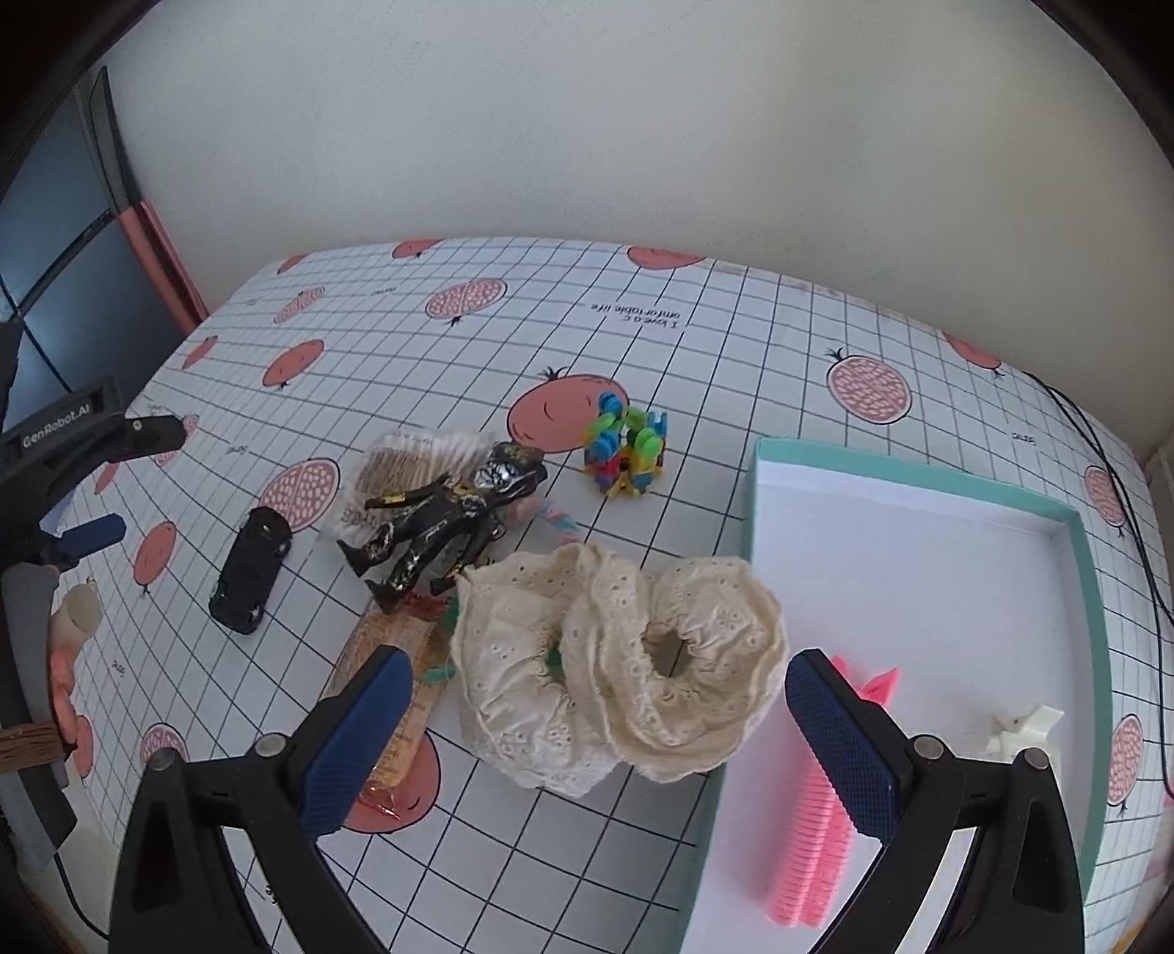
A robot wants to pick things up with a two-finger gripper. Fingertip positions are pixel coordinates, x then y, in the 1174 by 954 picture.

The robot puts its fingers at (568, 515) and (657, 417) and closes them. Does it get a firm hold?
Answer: Yes

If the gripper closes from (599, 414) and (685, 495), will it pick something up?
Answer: Yes

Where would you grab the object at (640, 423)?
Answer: [[565, 468], [687, 462]]

